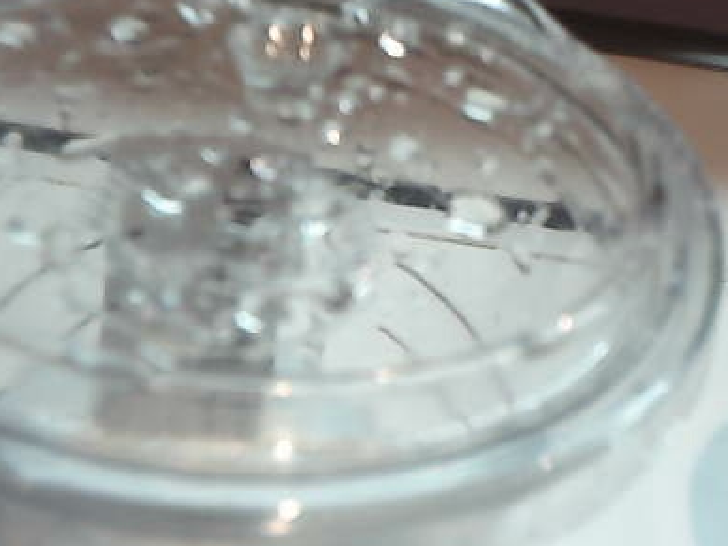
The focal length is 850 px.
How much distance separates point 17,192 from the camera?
0.884ft

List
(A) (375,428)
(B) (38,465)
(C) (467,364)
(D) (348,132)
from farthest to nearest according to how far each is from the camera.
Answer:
(D) (348,132), (C) (467,364), (A) (375,428), (B) (38,465)

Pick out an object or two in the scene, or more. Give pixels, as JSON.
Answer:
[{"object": "coffee cup", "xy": [260, 232]}]

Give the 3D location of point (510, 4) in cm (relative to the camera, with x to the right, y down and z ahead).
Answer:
(6.6, -12.1, 38.2)

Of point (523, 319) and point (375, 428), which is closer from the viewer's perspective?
point (375, 428)

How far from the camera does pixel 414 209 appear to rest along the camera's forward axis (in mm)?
294

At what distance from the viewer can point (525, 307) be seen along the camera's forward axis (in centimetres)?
26.2

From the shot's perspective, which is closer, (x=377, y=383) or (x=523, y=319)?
(x=377, y=383)

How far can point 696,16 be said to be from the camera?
384 mm

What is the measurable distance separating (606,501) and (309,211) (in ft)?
0.431

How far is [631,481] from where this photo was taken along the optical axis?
0.217 meters

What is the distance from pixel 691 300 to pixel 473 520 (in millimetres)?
119

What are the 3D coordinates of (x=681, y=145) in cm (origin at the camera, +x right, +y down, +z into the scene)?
(13.0, -5.2, 34.8)

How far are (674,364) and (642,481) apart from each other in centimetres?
4.7

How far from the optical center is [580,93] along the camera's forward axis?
0.368 meters

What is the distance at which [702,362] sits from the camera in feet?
0.834

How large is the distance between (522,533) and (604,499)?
2.5cm

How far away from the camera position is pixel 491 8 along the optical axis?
0.379 m
